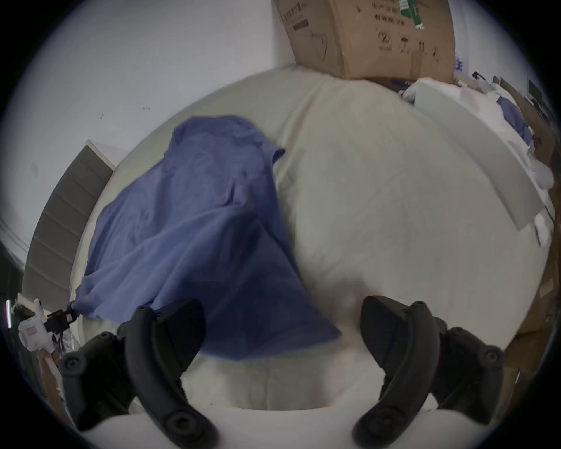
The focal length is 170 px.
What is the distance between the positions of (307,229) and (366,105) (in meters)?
0.225

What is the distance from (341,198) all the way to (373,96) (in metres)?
0.241

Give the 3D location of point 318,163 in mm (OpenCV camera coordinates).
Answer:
(38, -60, 154)

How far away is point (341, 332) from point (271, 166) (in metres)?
0.157

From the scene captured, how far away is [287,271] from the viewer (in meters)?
0.113

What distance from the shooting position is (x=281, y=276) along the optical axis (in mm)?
112

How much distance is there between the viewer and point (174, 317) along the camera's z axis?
0.204 feet

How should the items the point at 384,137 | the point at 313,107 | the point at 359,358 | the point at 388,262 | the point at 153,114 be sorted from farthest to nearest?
the point at 153,114 > the point at 313,107 > the point at 384,137 > the point at 388,262 > the point at 359,358

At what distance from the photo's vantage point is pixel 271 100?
27.2cm

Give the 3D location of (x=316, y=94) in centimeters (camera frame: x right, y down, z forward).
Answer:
(6.5, -23.6, 23.8)

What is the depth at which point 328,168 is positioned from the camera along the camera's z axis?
147mm

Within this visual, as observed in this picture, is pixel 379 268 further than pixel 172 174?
No

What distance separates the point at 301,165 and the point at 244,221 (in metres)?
0.080

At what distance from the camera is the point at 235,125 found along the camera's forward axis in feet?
0.782

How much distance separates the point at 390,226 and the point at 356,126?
13.7cm

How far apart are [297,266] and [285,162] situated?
0.353ft

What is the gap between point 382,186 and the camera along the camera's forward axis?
0.123 metres

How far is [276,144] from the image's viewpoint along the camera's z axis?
18.5cm

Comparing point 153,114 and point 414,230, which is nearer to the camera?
point 414,230

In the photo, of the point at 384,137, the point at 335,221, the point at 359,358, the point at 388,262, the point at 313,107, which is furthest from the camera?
the point at 313,107

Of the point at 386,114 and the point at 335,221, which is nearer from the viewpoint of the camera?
the point at 335,221

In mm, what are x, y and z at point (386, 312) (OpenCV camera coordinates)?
(53, 44, 64)

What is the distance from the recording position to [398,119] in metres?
0.158
